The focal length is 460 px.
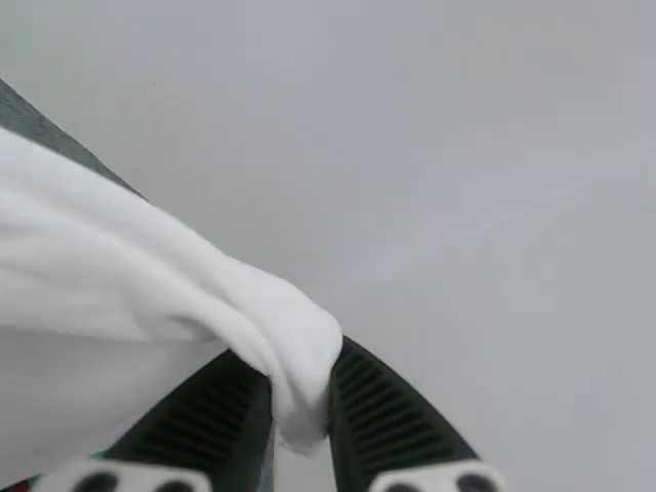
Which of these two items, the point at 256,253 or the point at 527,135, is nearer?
the point at 527,135

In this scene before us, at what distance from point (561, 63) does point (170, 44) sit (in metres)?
0.435

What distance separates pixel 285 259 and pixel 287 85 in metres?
0.294

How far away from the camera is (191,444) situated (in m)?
0.083

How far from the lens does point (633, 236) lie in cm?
58.1

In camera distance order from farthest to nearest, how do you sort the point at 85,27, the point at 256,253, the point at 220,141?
1. the point at 256,253
2. the point at 220,141
3. the point at 85,27

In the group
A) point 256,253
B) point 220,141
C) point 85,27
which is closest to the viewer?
point 85,27

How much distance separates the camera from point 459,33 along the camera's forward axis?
1.644 feet

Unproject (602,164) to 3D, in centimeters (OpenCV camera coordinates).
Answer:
(36.5, -11.4, 64.4)

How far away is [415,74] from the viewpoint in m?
0.530

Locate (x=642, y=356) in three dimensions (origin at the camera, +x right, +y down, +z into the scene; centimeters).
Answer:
(33.7, 12.2, 51.4)

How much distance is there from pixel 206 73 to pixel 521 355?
500mm

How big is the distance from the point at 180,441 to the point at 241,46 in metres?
0.489

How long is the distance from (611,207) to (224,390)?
64.8 centimetres

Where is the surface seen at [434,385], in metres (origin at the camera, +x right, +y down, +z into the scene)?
(0.126, 0.184, 0.612)

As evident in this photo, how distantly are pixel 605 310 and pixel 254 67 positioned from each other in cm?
49.6

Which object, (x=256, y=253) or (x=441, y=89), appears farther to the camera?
(x=256, y=253)

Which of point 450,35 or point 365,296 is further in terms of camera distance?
point 365,296

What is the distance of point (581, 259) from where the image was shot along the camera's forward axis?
59.7 centimetres

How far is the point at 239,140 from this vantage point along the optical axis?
57.7 cm

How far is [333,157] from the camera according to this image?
604 millimetres

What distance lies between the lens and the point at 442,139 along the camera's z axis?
596 mm

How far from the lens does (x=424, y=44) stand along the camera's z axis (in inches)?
19.98
